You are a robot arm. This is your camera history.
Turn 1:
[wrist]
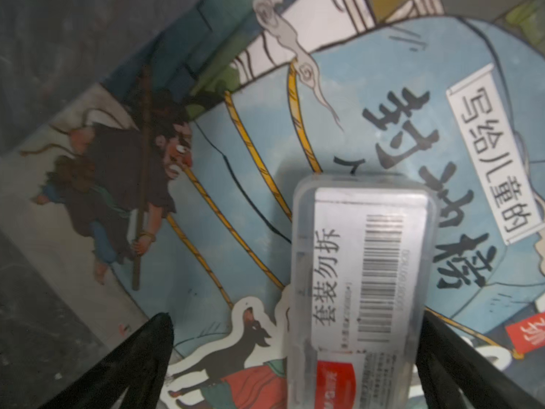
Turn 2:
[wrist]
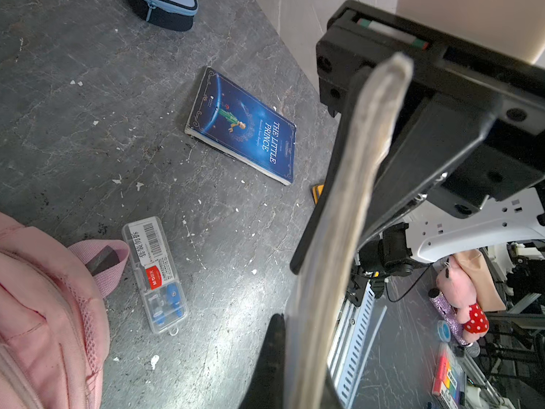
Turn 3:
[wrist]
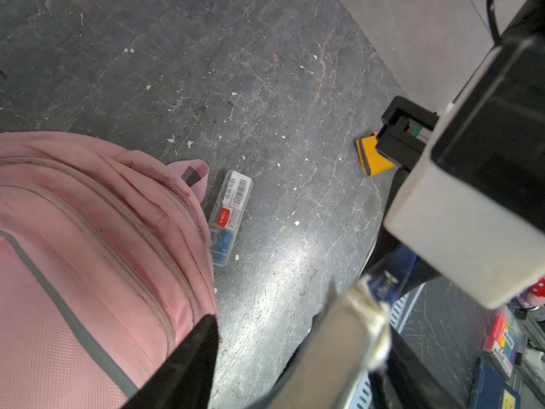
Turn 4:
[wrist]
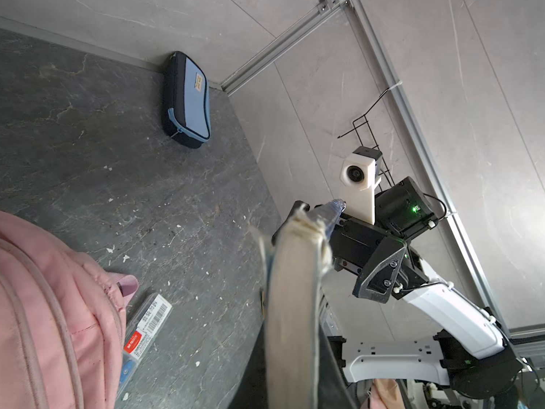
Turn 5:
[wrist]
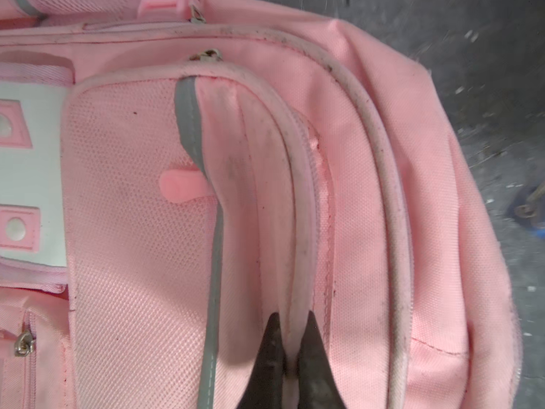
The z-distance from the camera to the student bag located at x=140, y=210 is 11.7 cm.
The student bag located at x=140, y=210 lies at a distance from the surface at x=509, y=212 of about 33.8 cm.
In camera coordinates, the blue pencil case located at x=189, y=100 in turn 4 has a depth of 58.6 cm.
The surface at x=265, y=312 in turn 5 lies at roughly 10.8 cm from the camera.
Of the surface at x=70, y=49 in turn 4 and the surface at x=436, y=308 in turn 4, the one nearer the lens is the surface at x=436, y=308 in turn 4.
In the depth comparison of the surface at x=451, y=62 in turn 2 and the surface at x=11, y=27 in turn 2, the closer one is the surface at x=451, y=62 in turn 2.
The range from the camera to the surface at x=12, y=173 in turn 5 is 15.0 cm.
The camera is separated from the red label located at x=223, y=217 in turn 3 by 34.8 cm.
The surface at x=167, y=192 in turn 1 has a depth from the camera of 9.2 cm.
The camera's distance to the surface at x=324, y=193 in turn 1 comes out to 6.6 cm.
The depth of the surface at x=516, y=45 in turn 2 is 7.1 cm.
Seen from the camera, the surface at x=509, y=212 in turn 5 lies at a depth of 24.1 cm.
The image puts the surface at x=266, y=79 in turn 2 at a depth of 53.9 cm.
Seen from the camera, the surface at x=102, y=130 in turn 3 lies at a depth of 32.2 cm.
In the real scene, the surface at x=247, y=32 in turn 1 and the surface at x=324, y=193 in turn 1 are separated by 5.3 cm, point to point.
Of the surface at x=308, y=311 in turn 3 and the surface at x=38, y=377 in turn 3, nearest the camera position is the surface at x=38, y=377 in turn 3.
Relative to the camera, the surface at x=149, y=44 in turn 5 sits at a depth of 12.9 cm.
